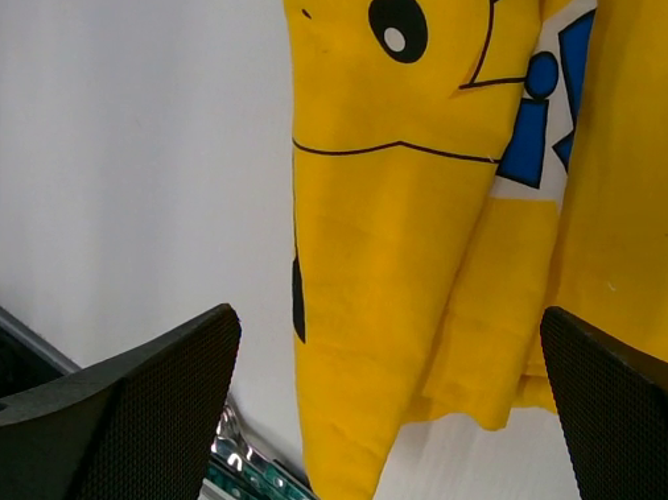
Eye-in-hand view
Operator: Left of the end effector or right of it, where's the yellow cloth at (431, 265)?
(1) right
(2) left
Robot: (1) right
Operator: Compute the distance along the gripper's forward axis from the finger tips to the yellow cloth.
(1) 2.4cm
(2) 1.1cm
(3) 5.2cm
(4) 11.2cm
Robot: (3) 5.2cm
